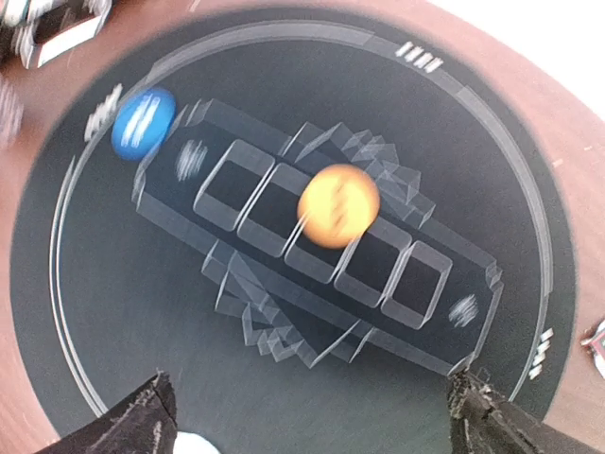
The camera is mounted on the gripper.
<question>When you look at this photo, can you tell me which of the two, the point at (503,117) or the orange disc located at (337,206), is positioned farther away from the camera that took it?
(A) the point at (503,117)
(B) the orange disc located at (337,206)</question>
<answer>A</answer>
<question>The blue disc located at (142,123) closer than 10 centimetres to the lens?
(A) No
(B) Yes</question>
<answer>A</answer>
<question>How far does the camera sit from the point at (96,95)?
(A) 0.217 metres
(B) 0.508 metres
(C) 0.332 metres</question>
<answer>A</answer>
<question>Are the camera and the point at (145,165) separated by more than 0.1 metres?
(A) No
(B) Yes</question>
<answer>B</answer>
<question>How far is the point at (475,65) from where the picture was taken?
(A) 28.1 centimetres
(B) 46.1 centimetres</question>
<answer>A</answer>
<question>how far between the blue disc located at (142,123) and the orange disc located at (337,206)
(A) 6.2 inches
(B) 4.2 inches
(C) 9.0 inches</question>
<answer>A</answer>
